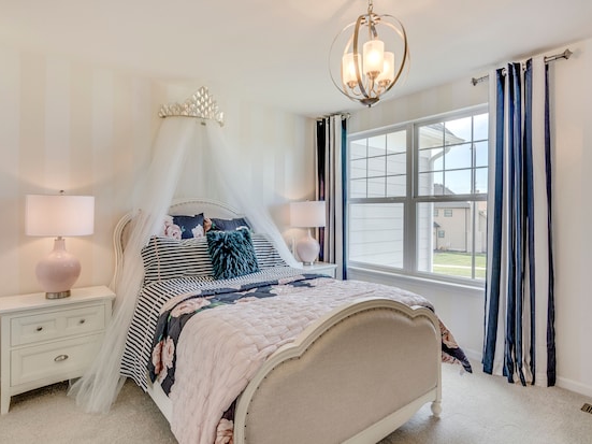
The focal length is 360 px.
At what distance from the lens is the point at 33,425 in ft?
7.17

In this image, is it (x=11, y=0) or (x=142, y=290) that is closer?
(x=11, y=0)

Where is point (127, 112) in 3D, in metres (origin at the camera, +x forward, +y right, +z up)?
(3.19, -1.50, 0.97)

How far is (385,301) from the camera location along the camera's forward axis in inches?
74.8

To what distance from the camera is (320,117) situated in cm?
455

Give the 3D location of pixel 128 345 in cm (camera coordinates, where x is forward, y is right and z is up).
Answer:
(249, -116, -85)

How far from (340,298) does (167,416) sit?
121cm

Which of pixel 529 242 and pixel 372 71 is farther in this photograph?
pixel 529 242

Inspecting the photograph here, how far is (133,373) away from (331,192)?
2.83 metres

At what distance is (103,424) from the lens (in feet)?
7.22

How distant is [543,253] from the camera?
276 cm

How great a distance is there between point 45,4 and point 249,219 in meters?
2.20

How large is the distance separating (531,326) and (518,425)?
0.84 m

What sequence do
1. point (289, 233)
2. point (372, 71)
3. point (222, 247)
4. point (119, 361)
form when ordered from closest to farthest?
point (372, 71) < point (119, 361) < point (222, 247) < point (289, 233)

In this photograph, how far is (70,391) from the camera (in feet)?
8.31

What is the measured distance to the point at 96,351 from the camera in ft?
8.67

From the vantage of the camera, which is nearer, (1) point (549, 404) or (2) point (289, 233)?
(1) point (549, 404)

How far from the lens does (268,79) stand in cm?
331

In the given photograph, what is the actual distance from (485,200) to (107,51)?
334 centimetres

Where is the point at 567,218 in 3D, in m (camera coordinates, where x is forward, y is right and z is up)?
(2.74, 2.01, 0.02)

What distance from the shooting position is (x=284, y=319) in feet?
6.13

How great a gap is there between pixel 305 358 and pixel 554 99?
272cm

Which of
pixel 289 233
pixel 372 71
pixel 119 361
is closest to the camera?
pixel 372 71
